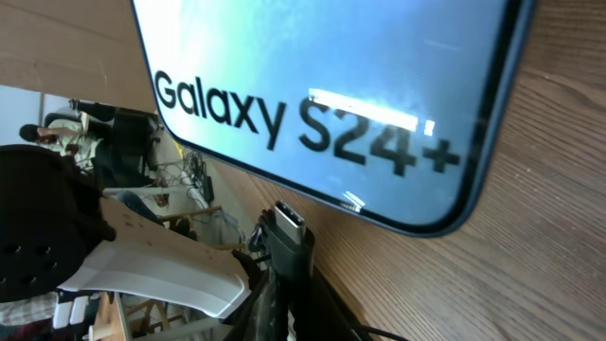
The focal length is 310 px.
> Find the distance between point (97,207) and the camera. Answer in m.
0.238
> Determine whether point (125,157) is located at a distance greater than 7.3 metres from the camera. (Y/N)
N
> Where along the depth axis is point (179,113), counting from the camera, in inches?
2.7
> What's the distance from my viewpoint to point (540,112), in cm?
28.8
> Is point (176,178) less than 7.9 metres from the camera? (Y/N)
Y
